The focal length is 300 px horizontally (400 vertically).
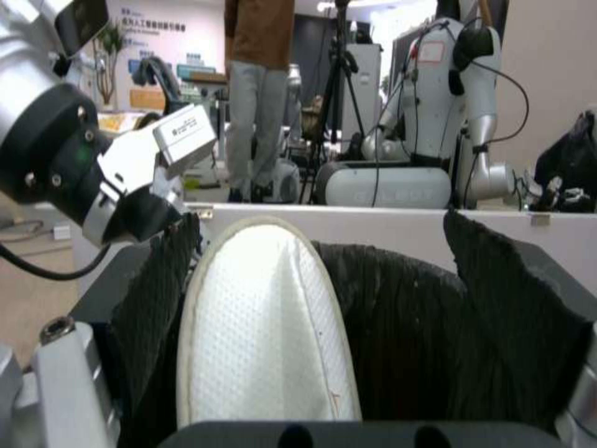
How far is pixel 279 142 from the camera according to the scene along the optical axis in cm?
215.5

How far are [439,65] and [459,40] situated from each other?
0.260 ft

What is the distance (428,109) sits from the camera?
1.114m

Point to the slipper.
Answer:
[261, 324]

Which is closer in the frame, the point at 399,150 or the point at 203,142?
the point at 203,142

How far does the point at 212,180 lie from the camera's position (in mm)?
2818

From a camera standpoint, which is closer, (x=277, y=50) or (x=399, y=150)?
(x=399, y=150)

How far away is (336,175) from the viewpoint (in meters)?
1.103

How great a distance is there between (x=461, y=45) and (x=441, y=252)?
0.686m

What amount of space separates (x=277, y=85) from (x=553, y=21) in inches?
56.98

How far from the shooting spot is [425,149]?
3.815 feet

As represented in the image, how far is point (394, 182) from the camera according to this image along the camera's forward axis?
110.9 cm

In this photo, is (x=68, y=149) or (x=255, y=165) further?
(x=255, y=165)

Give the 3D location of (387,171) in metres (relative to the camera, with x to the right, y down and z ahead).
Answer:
(0.325, -0.147, 1.118)

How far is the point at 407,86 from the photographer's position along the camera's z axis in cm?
116.2

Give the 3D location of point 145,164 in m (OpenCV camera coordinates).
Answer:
(-0.112, -0.033, 0.220)

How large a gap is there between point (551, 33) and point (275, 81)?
1448 millimetres

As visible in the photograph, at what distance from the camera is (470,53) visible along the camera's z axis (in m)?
0.983
